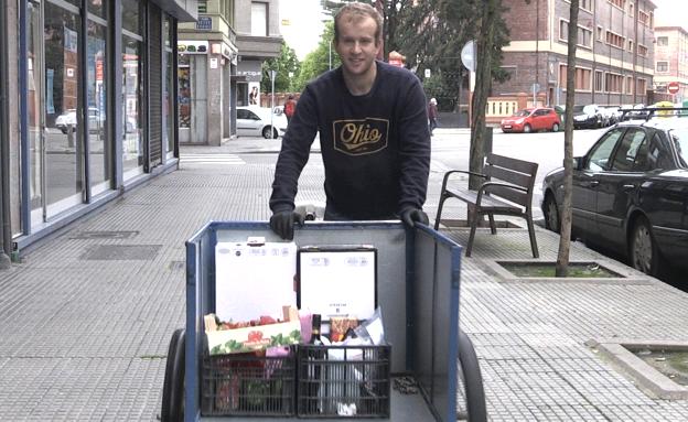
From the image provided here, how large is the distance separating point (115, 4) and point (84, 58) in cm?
221

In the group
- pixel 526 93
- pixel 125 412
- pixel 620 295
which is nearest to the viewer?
pixel 125 412

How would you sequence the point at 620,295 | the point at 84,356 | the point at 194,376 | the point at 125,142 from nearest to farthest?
the point at 194,376, the point at 84,356, the point at 620,295, the point at 125,142

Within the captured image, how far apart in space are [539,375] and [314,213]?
197 cm

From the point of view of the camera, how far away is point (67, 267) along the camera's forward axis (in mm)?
8500

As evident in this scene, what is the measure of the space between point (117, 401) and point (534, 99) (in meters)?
60.4

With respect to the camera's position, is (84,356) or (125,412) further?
(84,356)

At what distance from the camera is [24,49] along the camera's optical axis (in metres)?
8.88

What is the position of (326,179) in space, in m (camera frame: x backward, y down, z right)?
(-4.17, -0.15, -0.08)

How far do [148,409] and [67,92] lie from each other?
7260 millimetres

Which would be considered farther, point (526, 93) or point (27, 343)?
point (526, 93)

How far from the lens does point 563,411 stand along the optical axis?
4797 mm

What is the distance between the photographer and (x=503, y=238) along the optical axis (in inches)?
418

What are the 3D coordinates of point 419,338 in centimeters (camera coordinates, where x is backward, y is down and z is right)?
(-371, 53, 31)

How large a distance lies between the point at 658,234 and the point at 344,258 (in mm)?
5475

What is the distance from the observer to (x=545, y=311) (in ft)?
23.0

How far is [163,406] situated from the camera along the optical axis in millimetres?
3451

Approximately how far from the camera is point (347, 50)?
373 centimetres

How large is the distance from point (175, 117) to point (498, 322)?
15478mm

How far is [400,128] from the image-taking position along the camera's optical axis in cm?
393

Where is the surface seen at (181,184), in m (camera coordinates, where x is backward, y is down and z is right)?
(-16.75, -0.49, -3.03)

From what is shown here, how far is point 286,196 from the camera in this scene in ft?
12.4

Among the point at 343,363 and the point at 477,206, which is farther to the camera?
the point at 477,206
